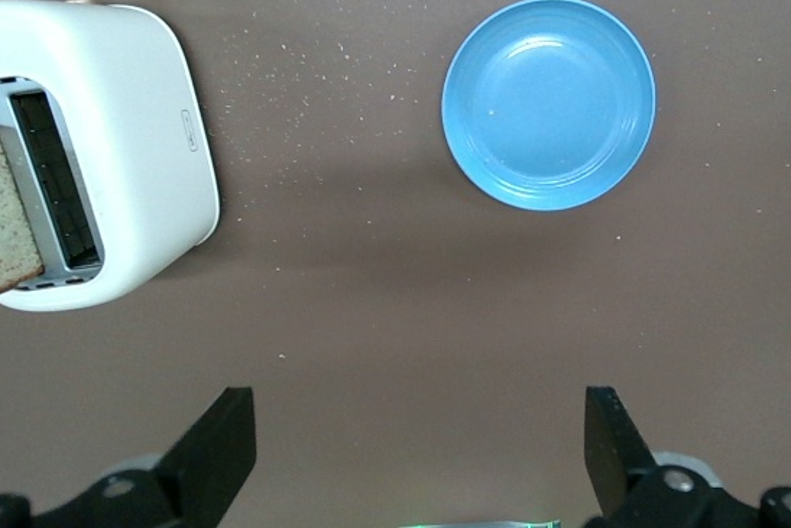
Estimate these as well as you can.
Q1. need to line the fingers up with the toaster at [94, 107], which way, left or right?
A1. left

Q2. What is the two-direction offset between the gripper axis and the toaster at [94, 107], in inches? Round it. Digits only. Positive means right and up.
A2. -9, +4

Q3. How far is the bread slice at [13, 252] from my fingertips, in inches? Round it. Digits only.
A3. 14

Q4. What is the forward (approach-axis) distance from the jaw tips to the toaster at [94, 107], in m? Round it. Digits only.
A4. 0.23

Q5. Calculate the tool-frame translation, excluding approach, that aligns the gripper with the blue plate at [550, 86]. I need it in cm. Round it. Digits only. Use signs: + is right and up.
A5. +10, +12

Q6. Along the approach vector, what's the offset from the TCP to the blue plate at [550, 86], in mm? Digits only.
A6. 378

